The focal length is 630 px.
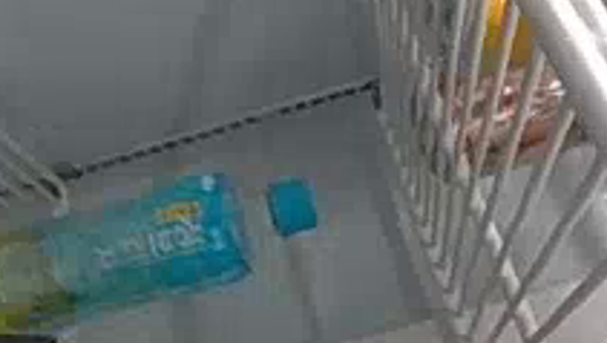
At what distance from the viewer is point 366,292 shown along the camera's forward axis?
0.484 m

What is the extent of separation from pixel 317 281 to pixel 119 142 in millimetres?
194

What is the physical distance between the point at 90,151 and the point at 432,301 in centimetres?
29.3

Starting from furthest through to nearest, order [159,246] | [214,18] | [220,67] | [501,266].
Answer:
[220,67] > [214,18] > [159,246] > [501,266]

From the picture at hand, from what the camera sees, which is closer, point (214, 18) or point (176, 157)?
point (214, 18)

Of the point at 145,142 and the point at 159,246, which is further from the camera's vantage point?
the point at 145,142

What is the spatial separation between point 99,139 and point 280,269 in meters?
0.177

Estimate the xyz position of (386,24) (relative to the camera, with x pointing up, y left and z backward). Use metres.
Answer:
(0.088, -0.049, -0.372)

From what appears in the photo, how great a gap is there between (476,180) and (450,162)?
0.045 meters

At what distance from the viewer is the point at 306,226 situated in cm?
35.4

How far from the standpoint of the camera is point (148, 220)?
33.9 cm

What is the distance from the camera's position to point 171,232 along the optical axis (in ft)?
1.098

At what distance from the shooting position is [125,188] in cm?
52.8

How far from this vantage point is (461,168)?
0.296 metres

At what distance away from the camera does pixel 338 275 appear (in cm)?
49.2

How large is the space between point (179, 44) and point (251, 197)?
5.94 inches

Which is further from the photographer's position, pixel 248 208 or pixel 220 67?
pixel 248 208

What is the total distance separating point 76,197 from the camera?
1.730ft

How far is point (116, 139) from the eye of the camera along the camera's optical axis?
1.630 ft

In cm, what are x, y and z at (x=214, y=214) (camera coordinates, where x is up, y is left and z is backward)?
(-2.3, 4.8, -33.6)

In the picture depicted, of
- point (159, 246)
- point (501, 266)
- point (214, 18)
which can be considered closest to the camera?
point (501, 266)

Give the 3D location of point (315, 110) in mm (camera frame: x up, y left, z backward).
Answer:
(51, -9, -526)

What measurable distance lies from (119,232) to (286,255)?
18.8 centimetres
